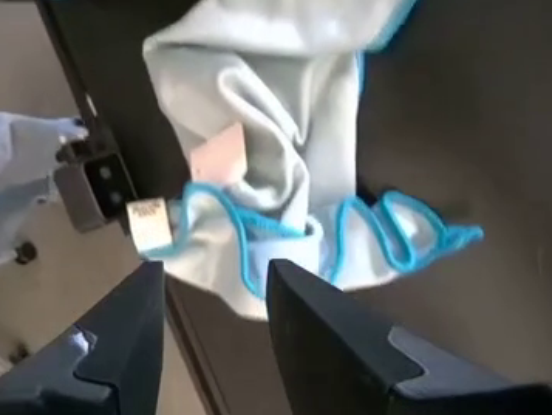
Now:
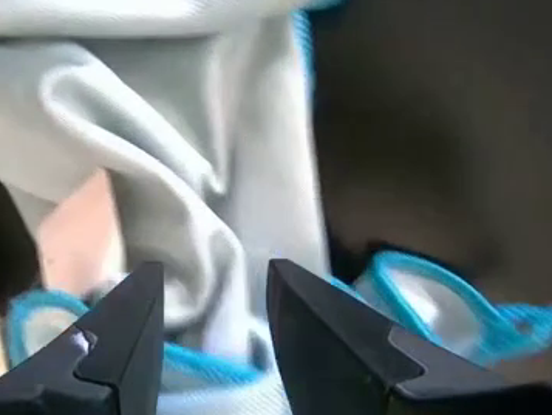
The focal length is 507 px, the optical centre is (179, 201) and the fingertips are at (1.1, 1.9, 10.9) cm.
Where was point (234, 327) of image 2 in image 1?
[298, 215]
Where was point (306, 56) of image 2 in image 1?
[360, 76]
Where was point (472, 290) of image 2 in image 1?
[437, 219]
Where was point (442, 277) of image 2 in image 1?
[424, 211]
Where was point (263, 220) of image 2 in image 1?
[322, 161]
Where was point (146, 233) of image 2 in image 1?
[257, 160]
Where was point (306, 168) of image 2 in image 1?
[351, 138]
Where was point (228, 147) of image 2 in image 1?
[308, 120]
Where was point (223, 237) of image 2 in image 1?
[300, 166]
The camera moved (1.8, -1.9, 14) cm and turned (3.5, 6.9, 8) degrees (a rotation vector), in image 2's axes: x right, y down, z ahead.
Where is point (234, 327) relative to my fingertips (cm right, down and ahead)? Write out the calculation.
Same point in image 1: (298, 215)
Lens distortion: small
With the camera's turn undone = (298, 215) rotated by (-3.5, -6.9, -8) degrees = (238, 233)
Shift in y = 233 - 327 = -94 px
Pixels from centre = 233 - 201 = 32 px
Depth = (focal length * move down - pixels from centre * move ahead) / shift = (507 * (-1.9) - 32 * 14) / (-94) = (-963.3 - 448) / (-94) = -1411.3 / (-94) = 15.0 cm
Right of the camera = (x - centre x) * depth / focal length = (234 - 179) * 15.0 / 507 = 1.6 cm
Down from the camera = (y - centre y) * depth / focal length = (327 - 201) * 15.0 / 507 = 3.7 cm
From the fingertips = (right, down, depth) - fingertips = (1.6, 3.7, 15.0) - (1.1, 1.9, 10.9) = (0.5, 1.8, 4.1) cm
Would the fingertips close on that exact spot? no
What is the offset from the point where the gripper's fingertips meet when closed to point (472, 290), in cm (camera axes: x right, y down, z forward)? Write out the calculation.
Same point in image 1: (437, 219)
Lens distortion: small
With the camera's turn undone = (437, 219) rotated by (-3.5, -6.9, -8) degrees = (367, 218)
Shift in x = 367 - 472 = -105 px
Pixels from centre = 367 - 179 = 188 px
Depth = (focal length * move right - pixels from centre * move ahead) / shift = (507 * 1.8 - 188 * 14) / (-105) = (912.6 - 2632) / (-105) = -1719.4 / (-105) = 16.4 cm
Right of the camera = (x - centre x) * depth / focal length = (472 - 179) * 16.4 / 507 = 9.5 cm
Down from the camera = (y - centre y) * depth / focal length = (290 - 201) * 16.4 / 507 = 2.9 cm
From the fingertips = (right, down, depth) - fingertips = (9.5, 2.9, 16.4) - (1.1, 1.9, 10.9) = (8.4, 1.0, 5.5) cm
Would the fingertips close on that exact spot? no
